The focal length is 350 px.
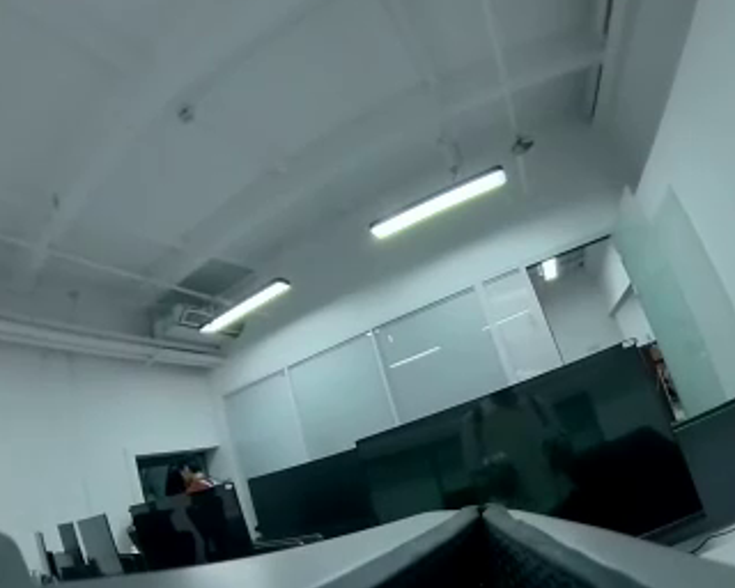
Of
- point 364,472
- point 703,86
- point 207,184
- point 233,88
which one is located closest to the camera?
point 364,472

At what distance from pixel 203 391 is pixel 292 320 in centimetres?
163.5

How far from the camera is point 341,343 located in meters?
3.725

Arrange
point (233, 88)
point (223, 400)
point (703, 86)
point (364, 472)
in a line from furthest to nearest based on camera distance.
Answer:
point (223, 400)
point (233, 88)
point (703, 86)
point (364, 472)

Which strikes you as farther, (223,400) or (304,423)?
(223,400)

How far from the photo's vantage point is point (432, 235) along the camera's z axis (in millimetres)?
3507

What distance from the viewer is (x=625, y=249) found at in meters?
2.340

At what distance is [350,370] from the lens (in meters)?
3.600

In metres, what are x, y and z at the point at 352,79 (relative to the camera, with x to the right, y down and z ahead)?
(-0.184, -1.578, 2.469)

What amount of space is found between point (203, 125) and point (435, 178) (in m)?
2.146

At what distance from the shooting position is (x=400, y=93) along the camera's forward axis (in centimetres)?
268.2

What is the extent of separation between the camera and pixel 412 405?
124.83 inches

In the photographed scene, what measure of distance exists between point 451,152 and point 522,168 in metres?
0.647

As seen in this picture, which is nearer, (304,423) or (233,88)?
(233,88)

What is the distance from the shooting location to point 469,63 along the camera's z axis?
2.446 metres

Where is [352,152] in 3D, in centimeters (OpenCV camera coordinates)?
(-15.8, -116.4, 288.9)

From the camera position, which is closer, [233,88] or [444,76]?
[233,88]

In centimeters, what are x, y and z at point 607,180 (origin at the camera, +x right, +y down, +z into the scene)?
(222.6, -119.4, 275.0)

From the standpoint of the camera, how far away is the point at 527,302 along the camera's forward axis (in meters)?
2.865

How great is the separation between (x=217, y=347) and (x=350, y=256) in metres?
2.182

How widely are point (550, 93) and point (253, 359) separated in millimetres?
4332

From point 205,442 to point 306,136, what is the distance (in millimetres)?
3642

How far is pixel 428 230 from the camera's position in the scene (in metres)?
3.542
